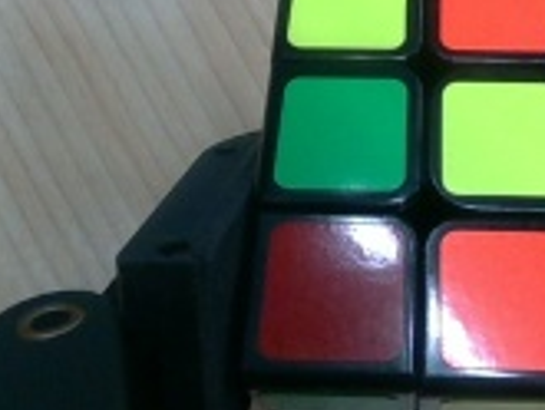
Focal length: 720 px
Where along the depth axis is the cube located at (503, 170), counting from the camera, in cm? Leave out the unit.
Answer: 6.8
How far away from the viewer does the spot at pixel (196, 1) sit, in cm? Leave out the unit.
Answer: 19.1
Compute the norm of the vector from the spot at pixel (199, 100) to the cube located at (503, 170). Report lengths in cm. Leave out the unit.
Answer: 11.9
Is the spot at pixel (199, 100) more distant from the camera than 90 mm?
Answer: yes
